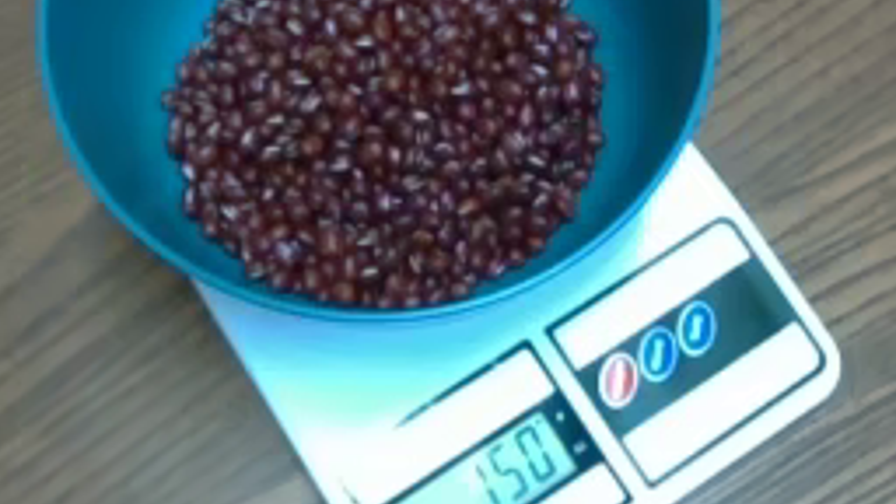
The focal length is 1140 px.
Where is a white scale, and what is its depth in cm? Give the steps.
Position in the image: (505, 428)
Edges: (315, 482), (739, 210)
Size in pixels = √((739 - 315)² + (482 - 210)²) = 504 px
Actual size ≈ 15.1 cm
Distance from the camera = focal length · actual size / size in pixels = 1140 · 15.1 / 504 = 34.2 cm
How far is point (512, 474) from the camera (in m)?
0.329
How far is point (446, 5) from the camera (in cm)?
33.0
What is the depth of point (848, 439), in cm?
35.0
